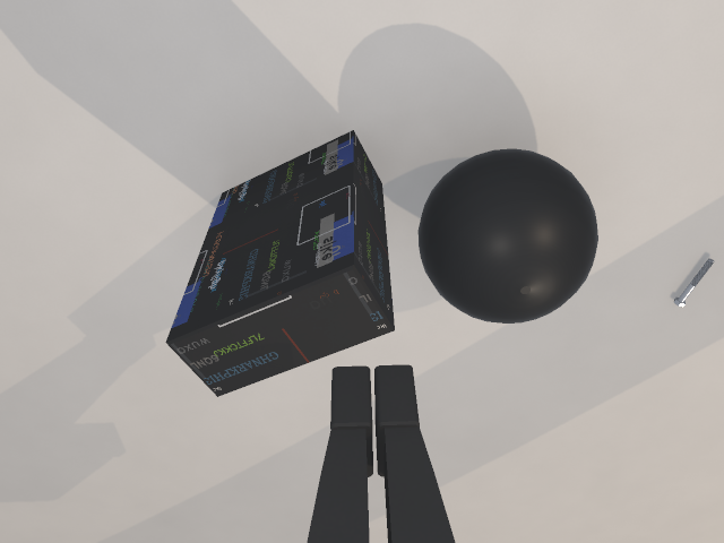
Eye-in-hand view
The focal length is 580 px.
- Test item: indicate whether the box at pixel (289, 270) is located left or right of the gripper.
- Left
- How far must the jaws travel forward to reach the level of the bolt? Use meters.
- About 0.12 meters
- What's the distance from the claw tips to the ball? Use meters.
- About 0.08 meters
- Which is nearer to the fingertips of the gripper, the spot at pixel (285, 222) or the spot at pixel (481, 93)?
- The spot at pixel (285, 222)
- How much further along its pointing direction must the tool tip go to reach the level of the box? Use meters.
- About 0.05 meters
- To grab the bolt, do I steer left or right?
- Right
